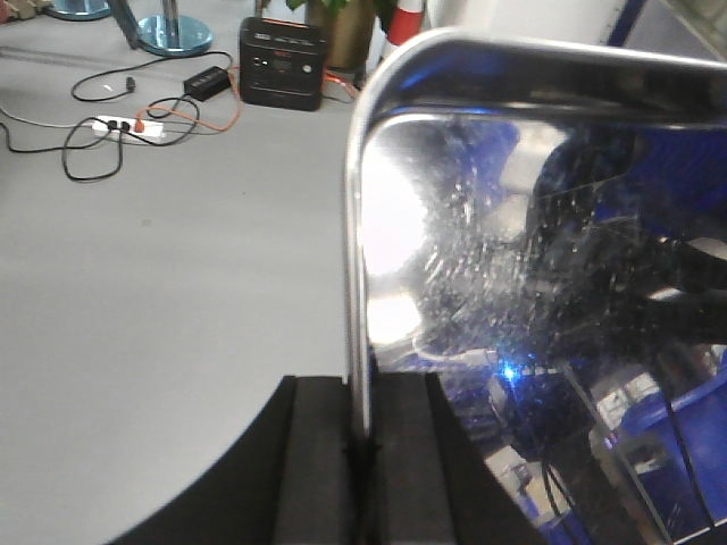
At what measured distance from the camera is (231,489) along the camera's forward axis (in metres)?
0.08

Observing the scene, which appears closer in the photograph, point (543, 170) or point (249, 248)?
point (543, 170)

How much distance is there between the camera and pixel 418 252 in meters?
0.19

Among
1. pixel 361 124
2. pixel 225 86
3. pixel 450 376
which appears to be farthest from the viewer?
pixel 225 86

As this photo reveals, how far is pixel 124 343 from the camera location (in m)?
1.36

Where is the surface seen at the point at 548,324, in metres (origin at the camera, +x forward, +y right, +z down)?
(0.213, 0.077, 0.030)

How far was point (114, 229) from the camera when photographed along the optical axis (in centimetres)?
160.3

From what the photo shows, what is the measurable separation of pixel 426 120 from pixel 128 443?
1.22m

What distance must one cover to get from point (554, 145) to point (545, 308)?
0.06m

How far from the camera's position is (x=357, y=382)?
107 mm

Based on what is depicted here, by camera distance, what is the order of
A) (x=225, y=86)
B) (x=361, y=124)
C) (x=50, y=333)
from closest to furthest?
1. (x=361, y=124)
2. (x=50, y=333)
3. (x=225, y=86)

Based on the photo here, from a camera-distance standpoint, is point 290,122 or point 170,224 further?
point 290,122

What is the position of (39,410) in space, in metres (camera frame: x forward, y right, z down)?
(1.259, -0.669, 0.363)

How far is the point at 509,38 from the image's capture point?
16.5cm

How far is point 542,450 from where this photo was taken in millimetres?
217

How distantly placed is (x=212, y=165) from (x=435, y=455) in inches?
73.38

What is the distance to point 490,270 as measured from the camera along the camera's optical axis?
0.20 meters

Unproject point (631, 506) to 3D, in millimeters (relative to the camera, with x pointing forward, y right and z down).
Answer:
(226, 114, 104)

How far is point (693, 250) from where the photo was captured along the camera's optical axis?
237 mm

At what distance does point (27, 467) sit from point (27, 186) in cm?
83.8

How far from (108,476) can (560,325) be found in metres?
1.17

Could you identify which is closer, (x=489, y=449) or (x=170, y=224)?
(x=489, y=449)

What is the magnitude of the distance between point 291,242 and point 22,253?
727 mm
